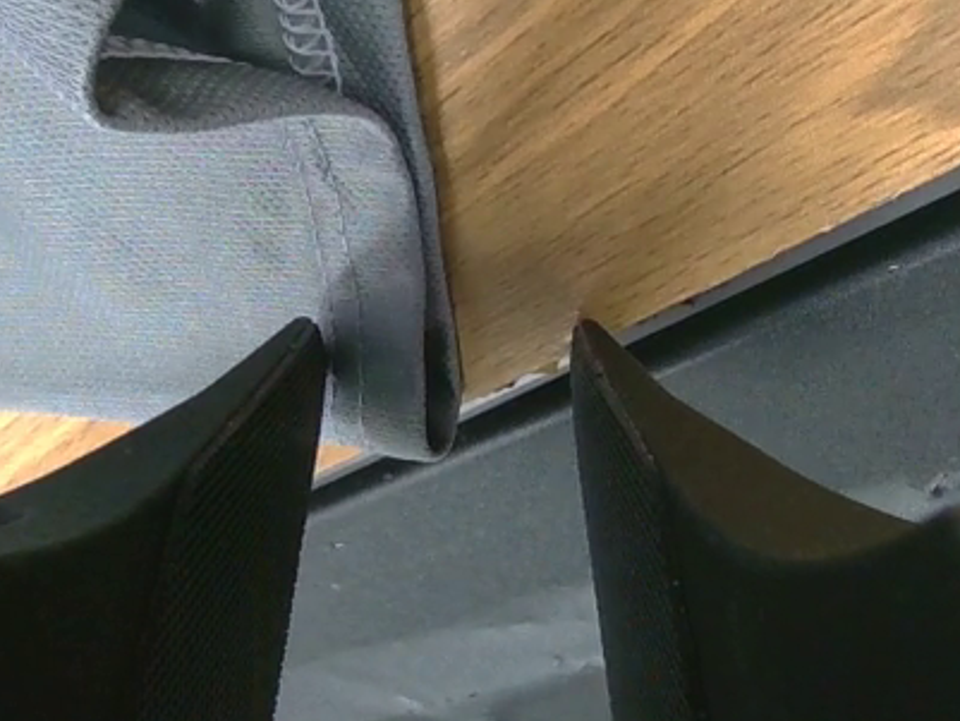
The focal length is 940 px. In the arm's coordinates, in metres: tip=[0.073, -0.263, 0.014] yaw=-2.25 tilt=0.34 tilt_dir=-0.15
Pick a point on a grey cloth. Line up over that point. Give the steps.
Grey cloth: pixel (61, 89)
Going straight down, the gripper lands at: (443, 335)
Gap right in the image ≈ -0.029 m
Gap up in the image ≈ 0.057 m
Image right, in the arm's axes = (cos(yaw), sin(yaw)) = (cos(-2.25), sin(-2.25)) = (-0.628, -0.778)
Image up, in the arm's axes = (-sin(yaw), cos(yaw)) = (0.778, -0.628)
Move = gap right × image right + gap up × image up = -0.029 × (-0.628, -0.778) + 0.057 × (0.778, -0.628) = (0.063, -0.013) m
New position = tip + move = (0.073, -0.263) + (0.063, -0.013) = (0.136, -0.276) m
Distance to move = √(0.063² + (-0.013)²) = 0.064 m
Lined up before the move (within 0.02 m)? 0.064 ≥ 0.02, so no
